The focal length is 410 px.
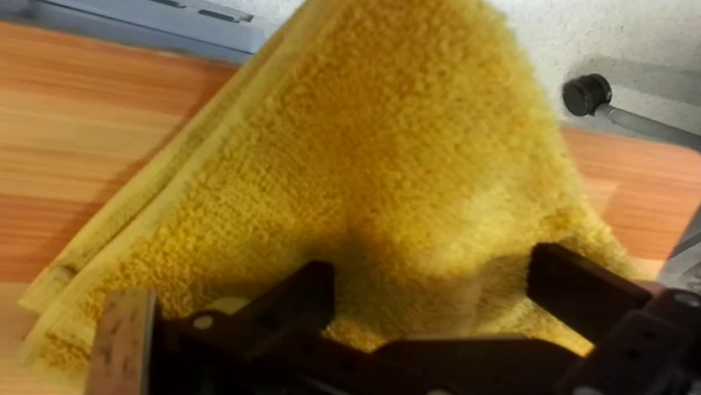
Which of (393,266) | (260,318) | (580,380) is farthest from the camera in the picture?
(393,266)

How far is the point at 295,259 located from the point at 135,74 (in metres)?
0.067

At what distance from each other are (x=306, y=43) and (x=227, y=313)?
69 mm

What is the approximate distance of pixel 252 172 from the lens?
11.3 cm

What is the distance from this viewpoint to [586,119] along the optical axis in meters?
0.753

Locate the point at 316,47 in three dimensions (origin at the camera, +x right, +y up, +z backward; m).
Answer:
(-0.008, 0.038, -0.103)

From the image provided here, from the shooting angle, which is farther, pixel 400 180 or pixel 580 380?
pixel 400 180

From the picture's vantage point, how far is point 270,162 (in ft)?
0.371

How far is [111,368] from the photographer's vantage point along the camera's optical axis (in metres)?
0.080

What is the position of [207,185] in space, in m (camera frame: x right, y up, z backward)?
(-0.039, 0.003, -0.112)

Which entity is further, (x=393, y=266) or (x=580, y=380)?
(x=393, y=266)

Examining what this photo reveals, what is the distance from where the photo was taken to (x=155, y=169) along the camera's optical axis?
0.113 metres

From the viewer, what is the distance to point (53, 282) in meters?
0.122

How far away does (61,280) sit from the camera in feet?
0.397

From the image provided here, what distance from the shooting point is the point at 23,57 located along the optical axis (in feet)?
0.325

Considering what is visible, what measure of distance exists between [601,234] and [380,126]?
7.9cm

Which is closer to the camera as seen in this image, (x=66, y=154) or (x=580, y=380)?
(x=580, y=380)

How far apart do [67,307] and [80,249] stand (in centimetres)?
1.9

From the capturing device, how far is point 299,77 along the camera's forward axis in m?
0.106

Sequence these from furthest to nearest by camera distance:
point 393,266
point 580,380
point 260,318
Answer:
point 393,266 > point 260,318 > point 580,380

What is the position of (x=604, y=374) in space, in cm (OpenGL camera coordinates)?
(4.4, -3.1, -7.2)

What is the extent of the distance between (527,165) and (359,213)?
0.165ft

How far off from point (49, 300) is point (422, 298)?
113 mm
